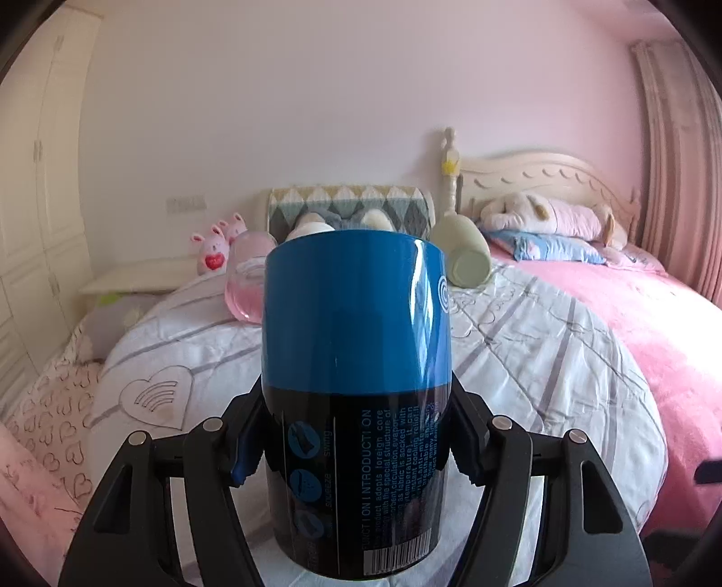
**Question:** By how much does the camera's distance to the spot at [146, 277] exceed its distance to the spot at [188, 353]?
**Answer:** Around 88.0 cm

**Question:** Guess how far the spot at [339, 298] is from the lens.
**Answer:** Around 7.4 cm

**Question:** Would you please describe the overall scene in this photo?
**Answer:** A black gripper holds a blue and black container above a round table covered with a pale, patterned cloth. Behind it is a bedroom with light walls, white cabinets on the left, and a bed with pink bedding and plush toys on the right. A pink transparent container and a pale green cup are also on the table.

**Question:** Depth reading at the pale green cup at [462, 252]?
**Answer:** Around 31.0 cm

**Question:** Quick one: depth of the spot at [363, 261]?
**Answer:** Around 7.6 cm

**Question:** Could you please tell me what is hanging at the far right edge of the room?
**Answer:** A pinkish curtain.

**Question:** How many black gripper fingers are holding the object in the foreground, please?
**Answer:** There are two black gripper fingers holding it.

